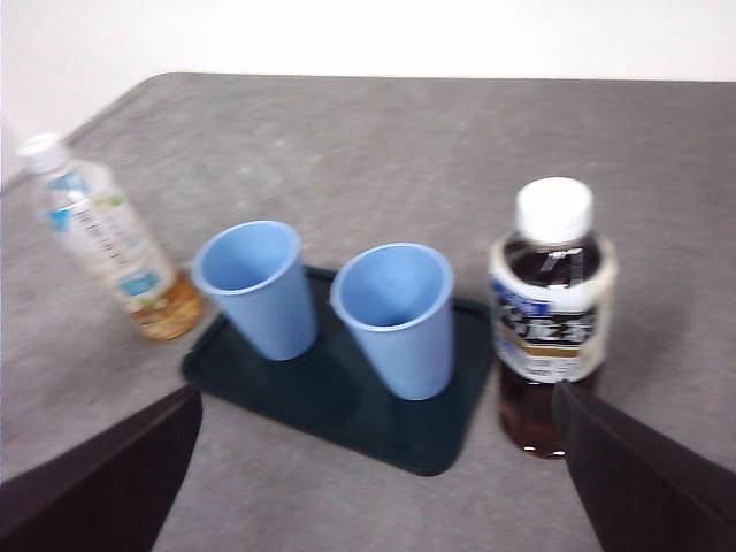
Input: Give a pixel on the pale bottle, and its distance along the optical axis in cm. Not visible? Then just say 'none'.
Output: (109, 246), 42.3cm
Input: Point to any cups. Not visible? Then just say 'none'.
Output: (255, 289)
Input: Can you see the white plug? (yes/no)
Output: no
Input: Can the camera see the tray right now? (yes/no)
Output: yes
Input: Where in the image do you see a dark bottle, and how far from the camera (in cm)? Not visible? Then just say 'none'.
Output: (552, 316), 25.9cm
